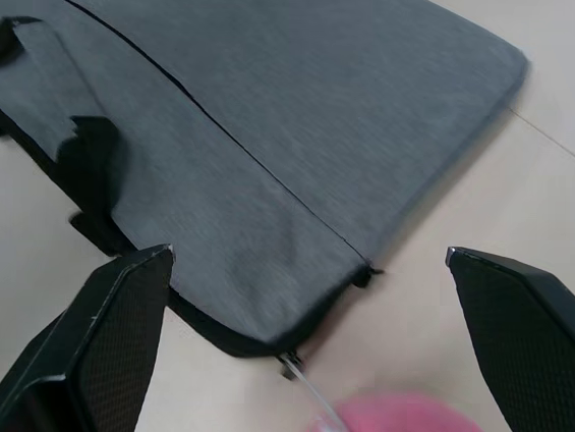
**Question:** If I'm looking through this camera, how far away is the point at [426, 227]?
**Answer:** 0.227 meters

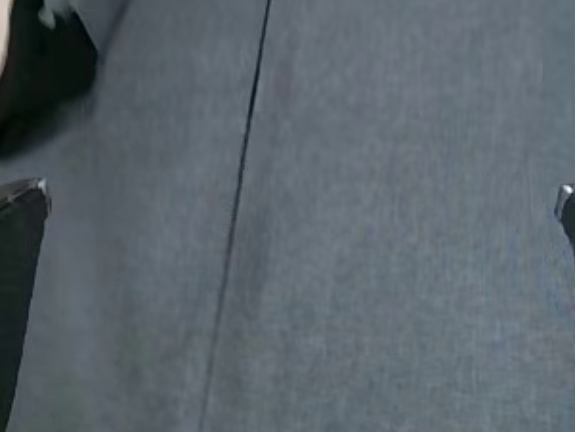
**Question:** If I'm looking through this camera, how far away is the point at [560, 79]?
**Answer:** 0.220 meters

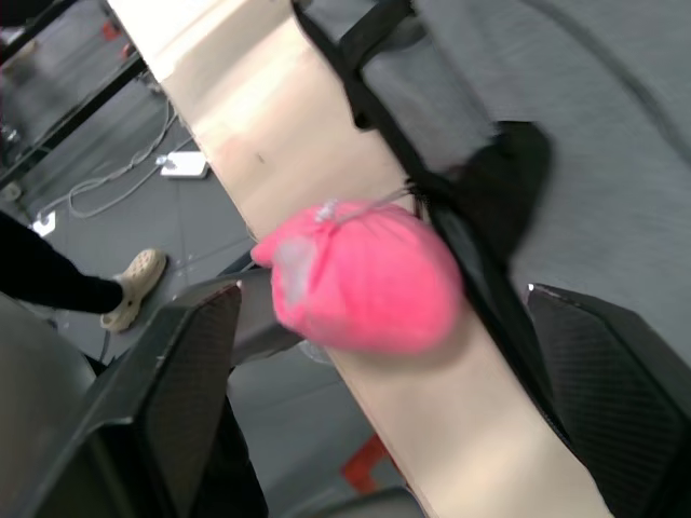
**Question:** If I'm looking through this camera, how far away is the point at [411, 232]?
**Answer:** 0.177 meters

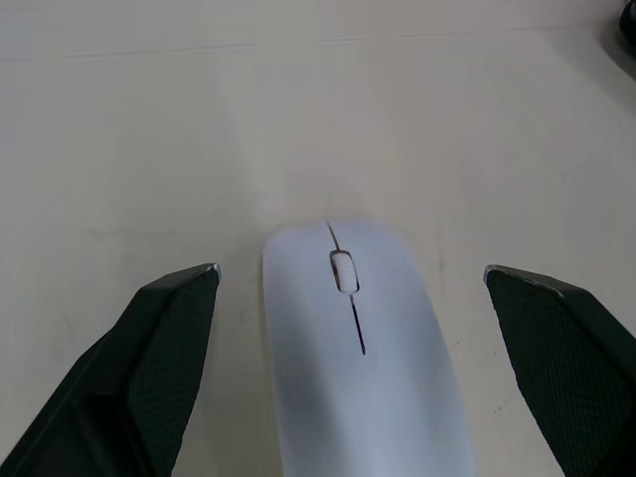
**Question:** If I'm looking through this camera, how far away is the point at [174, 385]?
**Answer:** 0.071 meters

